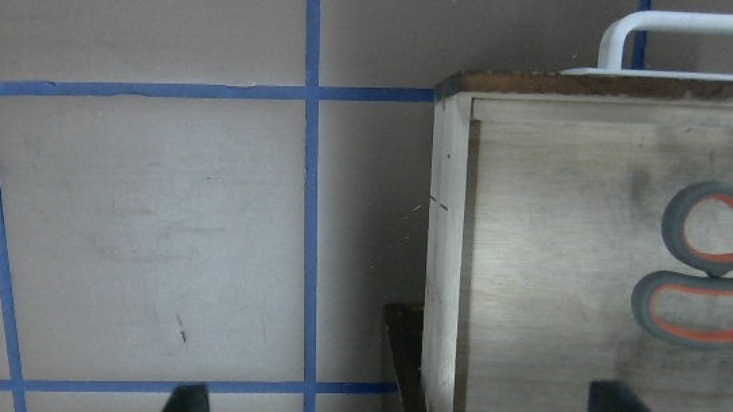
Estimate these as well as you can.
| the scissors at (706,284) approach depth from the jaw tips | 8.4 inches |
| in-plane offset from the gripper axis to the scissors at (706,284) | 7.6 inches to the right, 1.4 inches down |
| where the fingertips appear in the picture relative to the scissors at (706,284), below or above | below |
